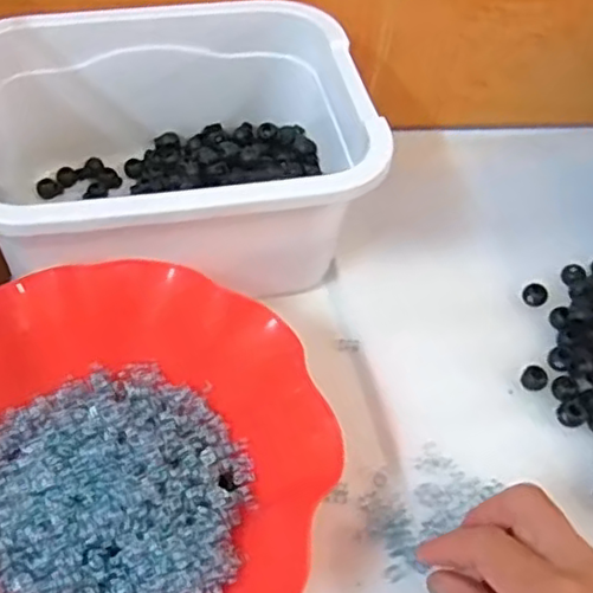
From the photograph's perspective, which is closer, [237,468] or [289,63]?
[237,468]

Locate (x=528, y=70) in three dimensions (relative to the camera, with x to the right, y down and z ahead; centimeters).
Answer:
(18.2, -17.9, 59.8)

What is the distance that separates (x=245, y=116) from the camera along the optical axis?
0.564 metres

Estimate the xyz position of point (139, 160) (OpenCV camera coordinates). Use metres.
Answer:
(-0.123, -0.106, 0.567)

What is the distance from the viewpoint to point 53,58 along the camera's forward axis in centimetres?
49.3

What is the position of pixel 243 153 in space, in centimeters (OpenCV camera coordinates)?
(-3.9, -10.2, 52.4)

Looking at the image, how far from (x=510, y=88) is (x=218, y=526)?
1.384 ft

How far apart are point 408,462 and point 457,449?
0.032 m

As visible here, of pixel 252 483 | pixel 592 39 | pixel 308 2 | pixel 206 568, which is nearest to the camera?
pixel 206 568

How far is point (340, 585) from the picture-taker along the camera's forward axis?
39.3 centimetres

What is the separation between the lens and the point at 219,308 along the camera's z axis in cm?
43.4

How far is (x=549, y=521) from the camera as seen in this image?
0.355 meters

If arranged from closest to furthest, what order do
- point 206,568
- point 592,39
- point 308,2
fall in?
1. point 206,568
2. point 308,2
3. point 592,39

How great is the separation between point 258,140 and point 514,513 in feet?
1.060

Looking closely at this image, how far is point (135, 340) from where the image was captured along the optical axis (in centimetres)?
44.7

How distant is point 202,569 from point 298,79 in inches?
13.43

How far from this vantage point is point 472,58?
0.580 metres

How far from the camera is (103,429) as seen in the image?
1.307 feet

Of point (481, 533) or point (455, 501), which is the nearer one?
point (481, 533)

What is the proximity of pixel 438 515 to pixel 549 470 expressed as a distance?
73 mm

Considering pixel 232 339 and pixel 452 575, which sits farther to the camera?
pixel 232 339

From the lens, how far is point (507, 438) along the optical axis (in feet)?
1.483

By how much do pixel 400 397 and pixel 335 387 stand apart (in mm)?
40
